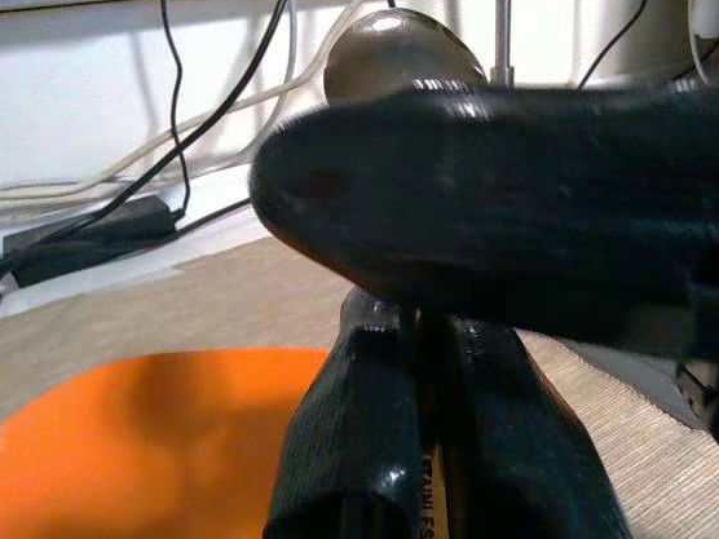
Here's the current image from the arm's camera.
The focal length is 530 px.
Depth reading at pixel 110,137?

481 mm.

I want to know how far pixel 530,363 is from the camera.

68 mm.

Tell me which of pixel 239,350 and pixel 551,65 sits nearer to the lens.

Pixel 239,350.

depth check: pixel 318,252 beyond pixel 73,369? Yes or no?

No.

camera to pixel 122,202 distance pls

455 mm.

